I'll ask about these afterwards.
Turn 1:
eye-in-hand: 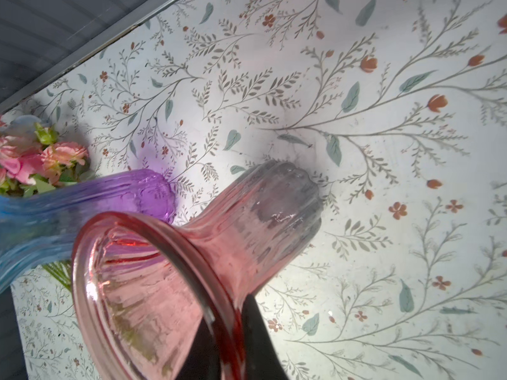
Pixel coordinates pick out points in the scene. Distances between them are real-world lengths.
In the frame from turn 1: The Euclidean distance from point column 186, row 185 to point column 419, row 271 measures 304mm.
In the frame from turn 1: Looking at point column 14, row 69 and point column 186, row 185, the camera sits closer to point column 186, row 185.
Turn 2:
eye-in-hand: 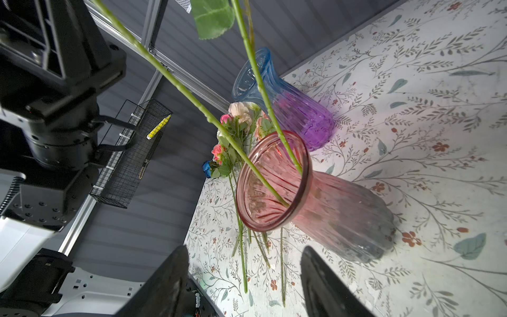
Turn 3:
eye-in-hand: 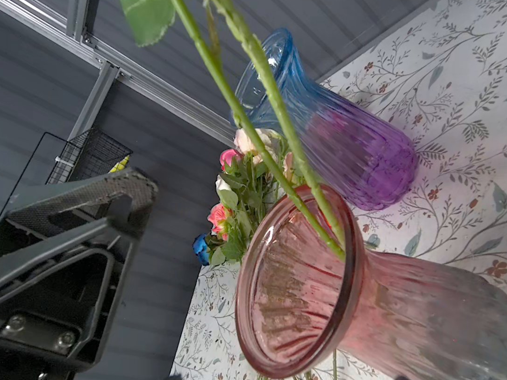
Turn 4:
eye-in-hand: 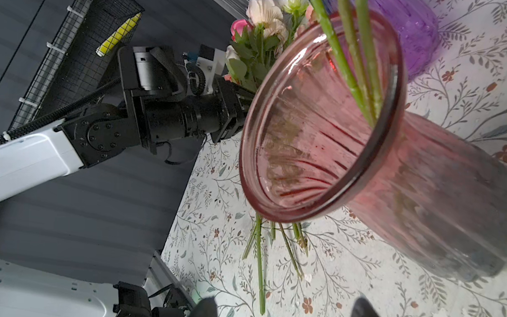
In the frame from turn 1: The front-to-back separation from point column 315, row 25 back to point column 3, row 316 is 288mm.
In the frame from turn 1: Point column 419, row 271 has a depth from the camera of 247mm.
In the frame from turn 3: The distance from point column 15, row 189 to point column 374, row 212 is 731mm.
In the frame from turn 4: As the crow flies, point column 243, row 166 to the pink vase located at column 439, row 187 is 108mm.
